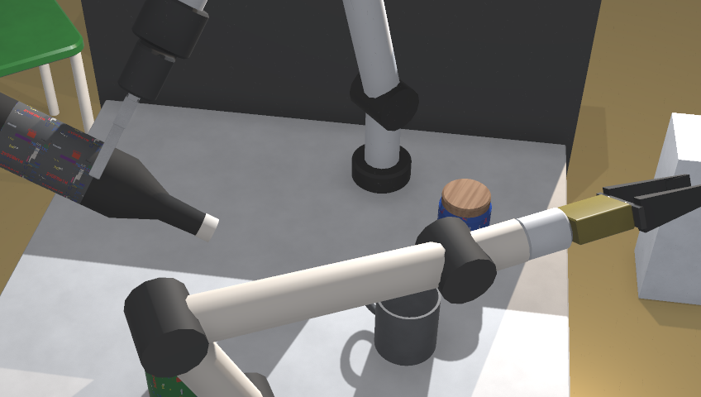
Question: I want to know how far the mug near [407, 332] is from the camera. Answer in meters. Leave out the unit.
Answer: 1.22

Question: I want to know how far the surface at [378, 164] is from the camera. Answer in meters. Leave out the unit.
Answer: 1.47

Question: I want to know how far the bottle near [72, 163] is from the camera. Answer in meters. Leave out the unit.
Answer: 1.14

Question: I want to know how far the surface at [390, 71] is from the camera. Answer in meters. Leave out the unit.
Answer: 1.36

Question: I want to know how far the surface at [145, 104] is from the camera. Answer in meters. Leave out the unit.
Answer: 1.64

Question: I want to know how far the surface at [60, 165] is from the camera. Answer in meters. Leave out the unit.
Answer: 1.14

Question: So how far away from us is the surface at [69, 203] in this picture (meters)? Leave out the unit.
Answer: 1.47

